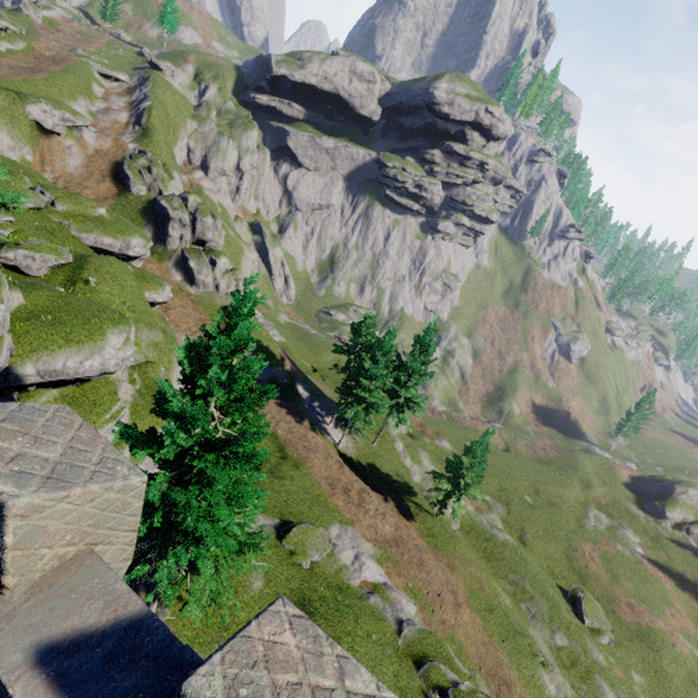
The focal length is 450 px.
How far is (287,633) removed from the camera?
10.7ft

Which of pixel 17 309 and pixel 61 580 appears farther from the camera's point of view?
pixel 17 309

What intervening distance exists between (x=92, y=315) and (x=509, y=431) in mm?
66801

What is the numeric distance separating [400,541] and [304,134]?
2630 inches

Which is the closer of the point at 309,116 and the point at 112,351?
the point at 112,351

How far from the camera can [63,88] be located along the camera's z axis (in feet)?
173

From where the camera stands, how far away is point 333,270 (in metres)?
79.7

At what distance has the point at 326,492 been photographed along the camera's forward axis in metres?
35.6

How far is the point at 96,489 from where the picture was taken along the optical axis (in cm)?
358

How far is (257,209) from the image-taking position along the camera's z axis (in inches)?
2959

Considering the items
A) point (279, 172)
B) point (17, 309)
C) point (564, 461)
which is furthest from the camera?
point (279, 172)

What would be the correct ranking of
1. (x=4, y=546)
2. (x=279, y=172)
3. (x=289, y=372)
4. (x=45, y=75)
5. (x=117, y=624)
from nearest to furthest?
1. (x=4, y=546)
2. (x=117, y=624)
3. (x=289, y=372)
4. (x=45, y=75)
5. (x=279, y=172)

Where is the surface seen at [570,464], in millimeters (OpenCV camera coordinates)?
(33372, 17499, 69513)

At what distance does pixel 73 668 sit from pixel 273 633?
56.2 inches

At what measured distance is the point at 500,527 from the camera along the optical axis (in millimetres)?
50938

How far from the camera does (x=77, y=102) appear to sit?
54040mm

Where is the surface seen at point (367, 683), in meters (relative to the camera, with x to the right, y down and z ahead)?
(0.12, 2.42, 3.26)

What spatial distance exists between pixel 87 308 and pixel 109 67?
63.5m

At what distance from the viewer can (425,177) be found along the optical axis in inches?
3130

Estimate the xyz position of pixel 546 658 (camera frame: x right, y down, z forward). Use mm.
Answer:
(14409, 22679, 33617)

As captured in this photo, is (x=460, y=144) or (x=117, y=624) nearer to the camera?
(x=117, y=624)

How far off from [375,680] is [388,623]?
25862 millimetres

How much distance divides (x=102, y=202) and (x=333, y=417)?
34.5 metres
